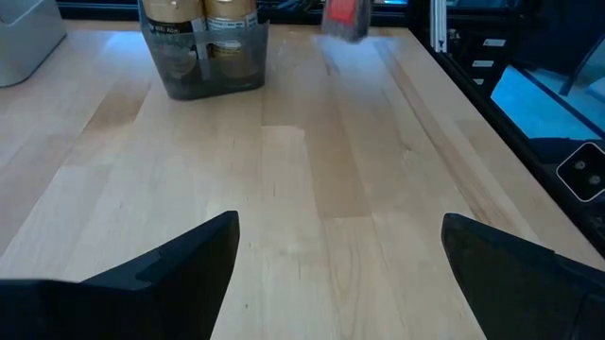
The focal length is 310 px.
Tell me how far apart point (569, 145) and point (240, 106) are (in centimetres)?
37.8

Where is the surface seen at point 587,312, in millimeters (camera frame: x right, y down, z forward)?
(52, 25, 56)

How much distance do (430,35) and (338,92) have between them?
0.26m

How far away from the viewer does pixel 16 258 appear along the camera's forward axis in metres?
0.22

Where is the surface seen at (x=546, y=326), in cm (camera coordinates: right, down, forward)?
(5.1, 3.2, 6.4)

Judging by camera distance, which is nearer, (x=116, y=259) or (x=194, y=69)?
(x=116, y=259)

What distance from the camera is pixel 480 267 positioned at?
84 millimetres

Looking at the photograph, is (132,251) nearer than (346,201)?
Yes

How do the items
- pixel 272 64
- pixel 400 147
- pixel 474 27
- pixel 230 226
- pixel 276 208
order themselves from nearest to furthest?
pixel 230 226
pixel 276 208
pixel 400 147
pixel 272 64
pixel 474 27

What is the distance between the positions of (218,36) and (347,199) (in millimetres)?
228

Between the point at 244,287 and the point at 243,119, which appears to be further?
the point at 243,119

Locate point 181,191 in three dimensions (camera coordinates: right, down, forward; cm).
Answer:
(-11.1, 1.6, 27.4)

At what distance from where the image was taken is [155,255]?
71 millimetres

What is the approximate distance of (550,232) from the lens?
26.9 cm

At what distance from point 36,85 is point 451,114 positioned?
0.52 metres

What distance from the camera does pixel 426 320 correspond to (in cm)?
21.0

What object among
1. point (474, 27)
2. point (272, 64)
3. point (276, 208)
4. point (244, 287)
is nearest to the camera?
point (244, 287)

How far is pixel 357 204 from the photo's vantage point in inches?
10.90

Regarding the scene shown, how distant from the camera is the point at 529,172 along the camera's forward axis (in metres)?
0.32

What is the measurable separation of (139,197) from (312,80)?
0.878 ft

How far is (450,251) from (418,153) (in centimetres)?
24.9

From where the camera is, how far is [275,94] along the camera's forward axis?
0.39 metres

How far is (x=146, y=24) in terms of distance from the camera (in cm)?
31.8
